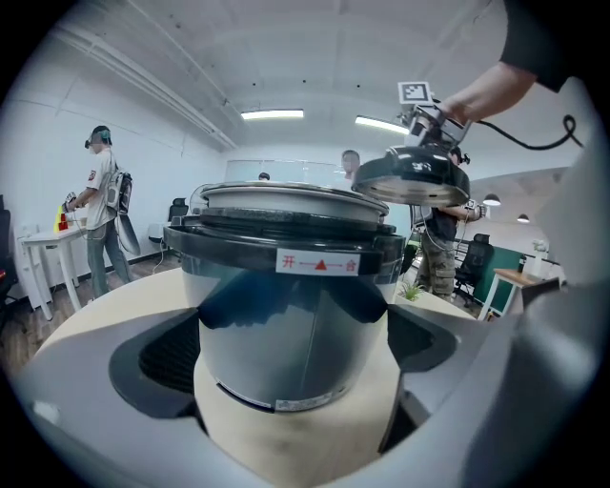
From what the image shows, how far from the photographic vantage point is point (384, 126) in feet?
6.831

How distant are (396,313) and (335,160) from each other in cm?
405.7

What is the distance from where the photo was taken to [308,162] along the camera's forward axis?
3.480 meters

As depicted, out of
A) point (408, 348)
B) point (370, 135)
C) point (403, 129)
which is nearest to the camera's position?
point (408, 348)

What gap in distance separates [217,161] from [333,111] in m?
3.322

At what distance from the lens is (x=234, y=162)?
11.713ft

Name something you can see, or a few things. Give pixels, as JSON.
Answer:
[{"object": "red-and-white label", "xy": [317, 261]}]

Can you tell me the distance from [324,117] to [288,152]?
1.356m

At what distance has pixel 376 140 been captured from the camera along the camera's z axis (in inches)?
125.55

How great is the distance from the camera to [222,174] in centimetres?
370.4

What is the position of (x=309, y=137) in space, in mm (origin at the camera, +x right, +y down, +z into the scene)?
(198, -2792, 3346)

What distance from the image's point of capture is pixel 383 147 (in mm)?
3210

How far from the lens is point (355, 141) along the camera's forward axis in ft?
10.706

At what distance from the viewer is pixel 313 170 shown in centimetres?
351.2

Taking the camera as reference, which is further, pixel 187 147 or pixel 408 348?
pixel 187 147

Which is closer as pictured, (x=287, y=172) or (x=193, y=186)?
(x=193, y=186)

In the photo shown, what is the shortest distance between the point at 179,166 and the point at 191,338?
3652 millimetres

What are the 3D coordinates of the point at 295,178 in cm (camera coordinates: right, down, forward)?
(-15.5, -165.6, 356.8)
